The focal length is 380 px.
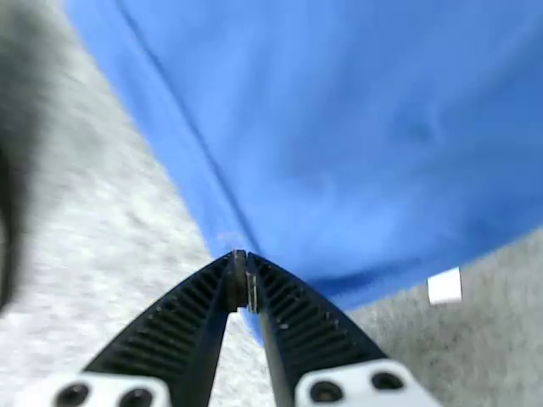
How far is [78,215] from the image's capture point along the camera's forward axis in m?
0.171

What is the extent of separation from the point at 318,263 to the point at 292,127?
62 millimetres

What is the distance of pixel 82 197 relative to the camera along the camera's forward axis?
0.550 ft

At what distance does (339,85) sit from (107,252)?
4.90 inches

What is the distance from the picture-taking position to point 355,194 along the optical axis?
16.2 centimetres

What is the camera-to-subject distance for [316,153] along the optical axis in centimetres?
15.7

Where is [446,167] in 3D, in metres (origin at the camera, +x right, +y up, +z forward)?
(0.075, 0.013, 0.157)

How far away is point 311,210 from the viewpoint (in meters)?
0.165

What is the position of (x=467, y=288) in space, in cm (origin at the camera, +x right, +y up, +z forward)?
(9.2, -4.0, 17.3)

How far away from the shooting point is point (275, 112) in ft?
0.499

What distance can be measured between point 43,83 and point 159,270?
0.091 meters

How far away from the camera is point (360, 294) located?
0.576 ft

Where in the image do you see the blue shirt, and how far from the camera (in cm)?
[356,127], 15.3 cm

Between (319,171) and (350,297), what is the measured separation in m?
0.061

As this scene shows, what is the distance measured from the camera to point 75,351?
7.74 inches

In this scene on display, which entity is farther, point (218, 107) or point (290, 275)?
point (218, 107)

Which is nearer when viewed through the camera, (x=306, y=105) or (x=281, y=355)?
(x=281, y=355)

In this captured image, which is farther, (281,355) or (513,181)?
(513,181)
